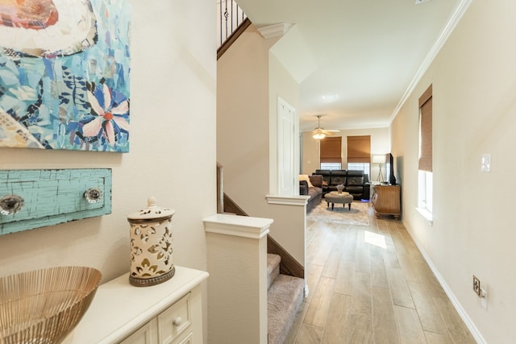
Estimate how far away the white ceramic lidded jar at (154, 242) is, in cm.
82.7
